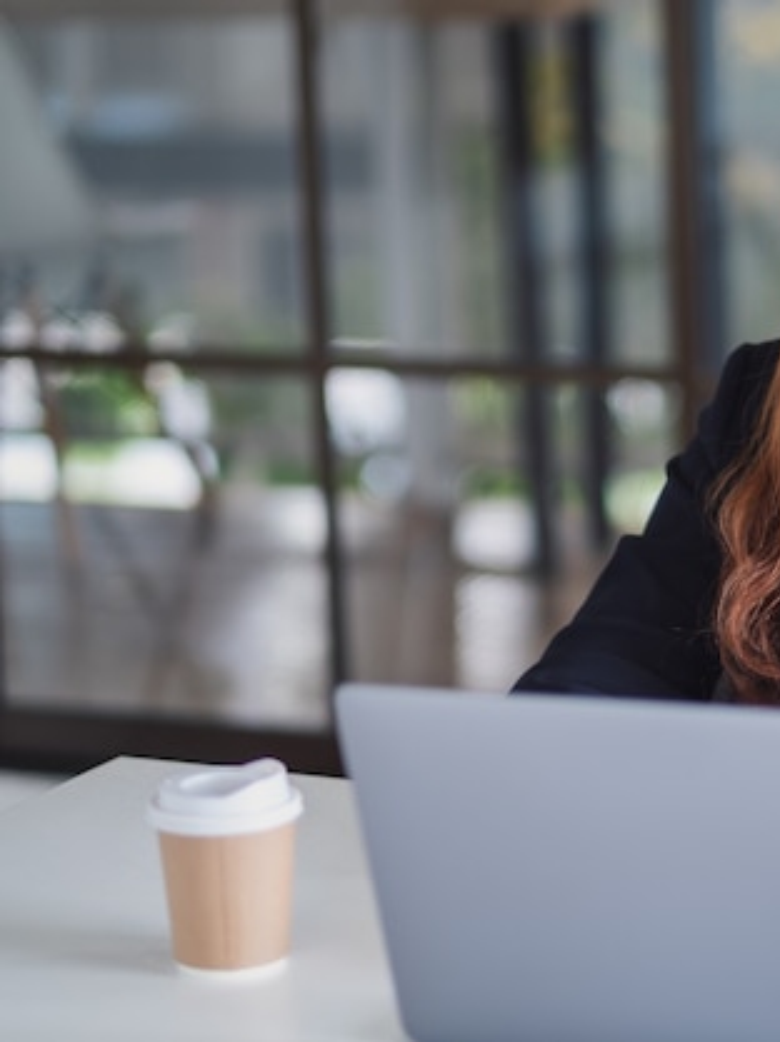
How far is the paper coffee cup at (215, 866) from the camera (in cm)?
205.8
